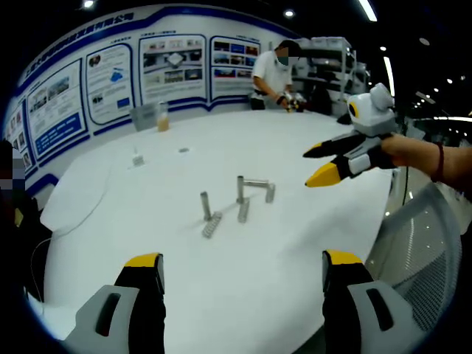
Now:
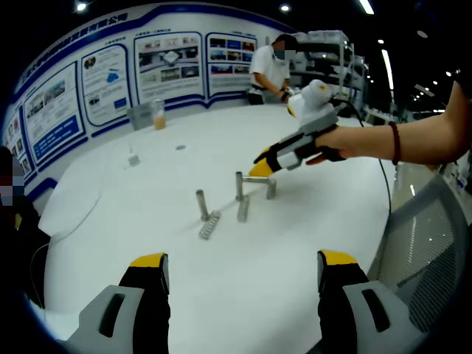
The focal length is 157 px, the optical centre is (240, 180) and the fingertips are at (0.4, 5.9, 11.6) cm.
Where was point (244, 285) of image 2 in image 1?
[243, 281]
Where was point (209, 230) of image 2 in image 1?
[212, 229]
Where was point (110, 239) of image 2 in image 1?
[113, 236]
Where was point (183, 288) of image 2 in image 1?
[185, 285]
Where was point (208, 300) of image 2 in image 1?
[209, 295]
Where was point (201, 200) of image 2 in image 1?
[205, 202]
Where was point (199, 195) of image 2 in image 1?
[203, 197]
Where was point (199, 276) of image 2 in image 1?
[201, 272]
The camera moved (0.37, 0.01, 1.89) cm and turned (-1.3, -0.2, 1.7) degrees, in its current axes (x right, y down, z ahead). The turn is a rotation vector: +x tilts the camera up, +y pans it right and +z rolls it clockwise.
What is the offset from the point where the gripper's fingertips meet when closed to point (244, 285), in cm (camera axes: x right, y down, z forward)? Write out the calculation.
In image 1: (243, 281)
Lens distortion: too large to triangulate
Depth ~ 16.3 cm
Right of the camera ~ 0.6 cm
Down from the camera ~ 12.9 cm
From the fingertips = (right, down, depth) - fingertips = (0.6, 12.9, 16.3) - (0.4, 5.9, 11.6) = (0.2, 7.0, 4.7) cm
If I closed now, would that point be between the fingertips? no
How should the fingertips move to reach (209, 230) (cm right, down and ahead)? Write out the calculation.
In image 1: (212, 229)
Lens distortion: small
Corrected for the turn = (212, 229) rotated by (1.3, 0.2, -1.7) degrees = (214, 226)
Disparity in x = 214 - 209 = 5 px, too small to triangulate
Depth ~ 23.4 cm
Right of the camera ~ -4.8 cm
Down from the camera ~ 7.8 cm
From the fingertips = (right, down, depth) - fingertips = (-4.8, 7.8, 23.4) - (0.4, 5.9, 11.6) = (-5.2, 1.9, 11.8) cm
If I closed now, would that point be between the fingertips? no
